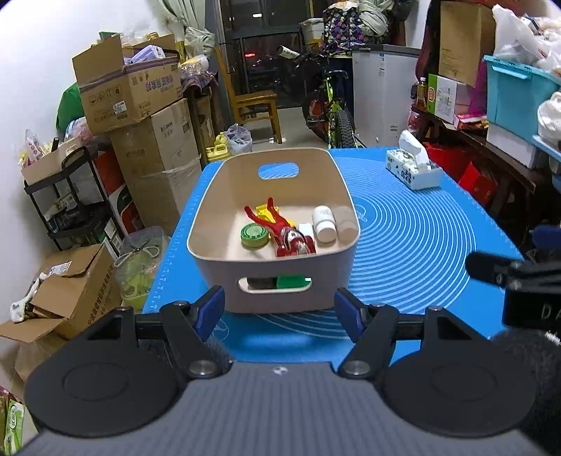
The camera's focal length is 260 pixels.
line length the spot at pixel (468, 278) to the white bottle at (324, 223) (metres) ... 0.265
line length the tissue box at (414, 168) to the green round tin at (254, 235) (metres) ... 0.394
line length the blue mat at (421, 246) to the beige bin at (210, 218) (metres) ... 0.358
